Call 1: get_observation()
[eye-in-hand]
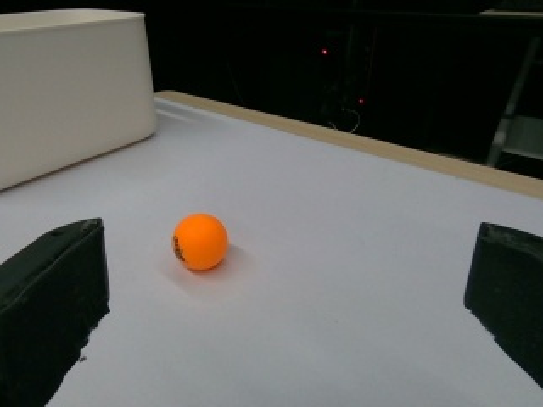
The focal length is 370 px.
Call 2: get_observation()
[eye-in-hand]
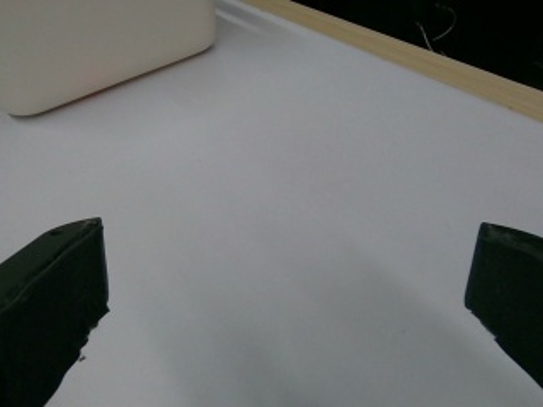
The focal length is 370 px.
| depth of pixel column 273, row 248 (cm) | 23.2 |
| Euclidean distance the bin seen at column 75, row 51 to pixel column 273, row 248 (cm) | 25.4 |
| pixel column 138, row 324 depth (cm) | 19.7 |
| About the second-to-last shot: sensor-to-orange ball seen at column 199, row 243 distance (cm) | 24.5 |
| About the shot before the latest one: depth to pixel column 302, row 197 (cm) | 35.1 |
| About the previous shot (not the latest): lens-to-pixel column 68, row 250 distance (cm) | 6.0 |
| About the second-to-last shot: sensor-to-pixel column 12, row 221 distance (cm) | 31.7 |
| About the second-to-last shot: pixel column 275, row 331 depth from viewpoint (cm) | 22.0 |
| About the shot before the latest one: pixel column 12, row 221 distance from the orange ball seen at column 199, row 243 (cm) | 19.8 |
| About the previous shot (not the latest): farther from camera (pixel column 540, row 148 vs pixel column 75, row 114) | pixel column 540, row 148 |
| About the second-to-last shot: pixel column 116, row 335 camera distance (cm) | 21.6 |
